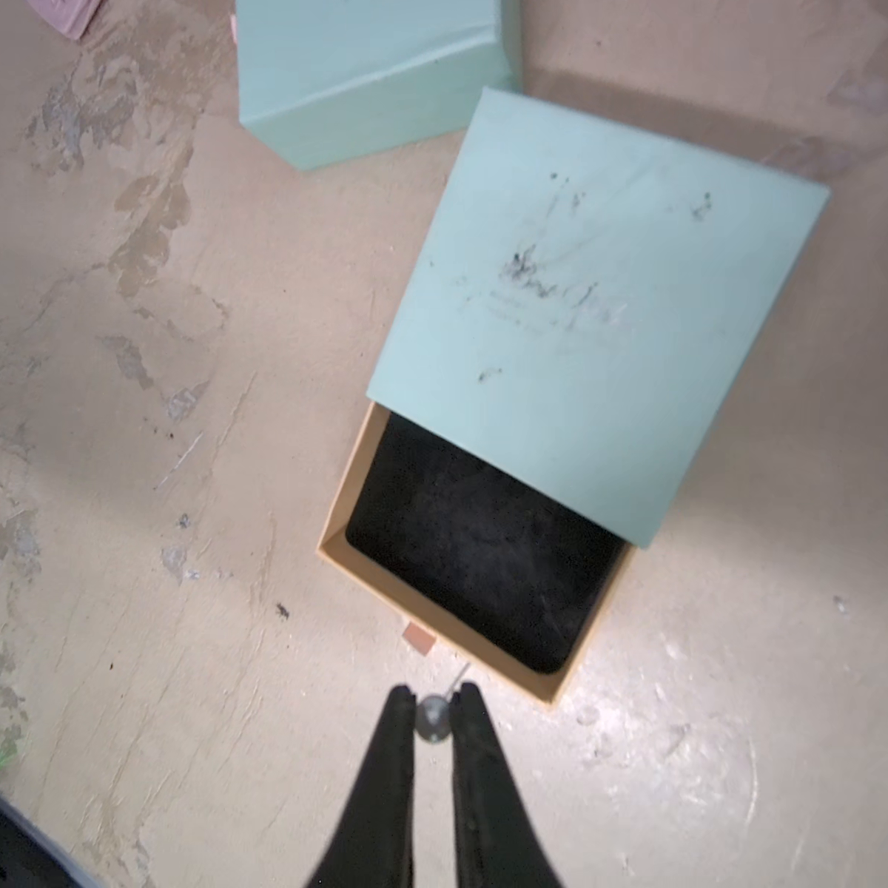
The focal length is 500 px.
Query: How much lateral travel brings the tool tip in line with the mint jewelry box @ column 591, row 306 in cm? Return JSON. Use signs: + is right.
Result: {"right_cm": 4.2}
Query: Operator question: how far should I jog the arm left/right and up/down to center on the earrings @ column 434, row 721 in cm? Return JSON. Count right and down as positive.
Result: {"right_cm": 0.0, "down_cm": -0.6}
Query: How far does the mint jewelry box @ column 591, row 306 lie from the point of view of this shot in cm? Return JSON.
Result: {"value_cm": 13.5}
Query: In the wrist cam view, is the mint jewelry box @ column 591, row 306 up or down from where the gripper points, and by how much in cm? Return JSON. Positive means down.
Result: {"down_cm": -5.8}
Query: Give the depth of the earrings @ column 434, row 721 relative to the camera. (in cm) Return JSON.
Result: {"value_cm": 8.9}
